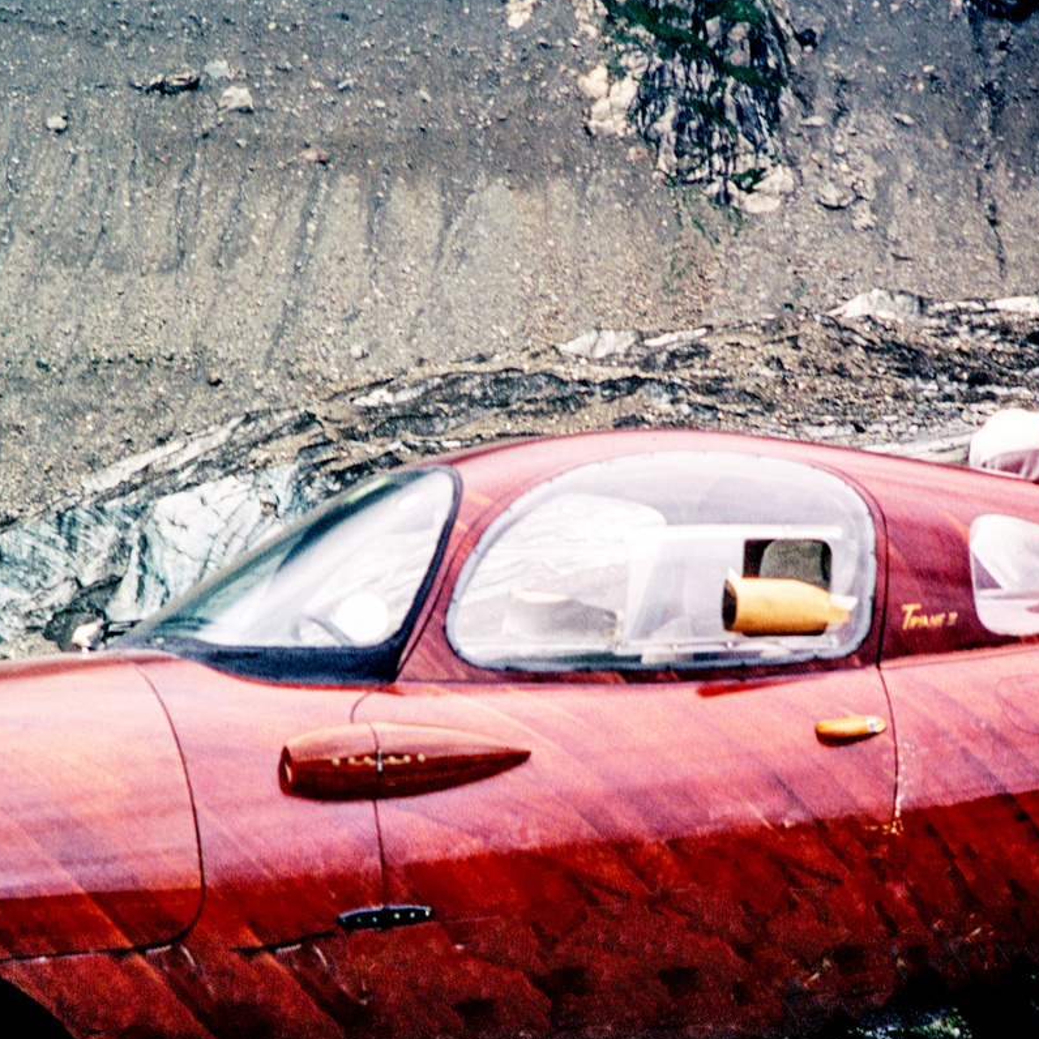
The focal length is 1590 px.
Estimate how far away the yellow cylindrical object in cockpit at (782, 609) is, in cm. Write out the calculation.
Endpoints: (723, 600), (853, 607)
True span: about 24.0 cm
Span in the image = sqrt((853 - 723)^2 + (607 - 600)^2) = 130 px
Distance = focal length * true span / span in the image = 1590 * 24.0 / 130 = 293.5 cm
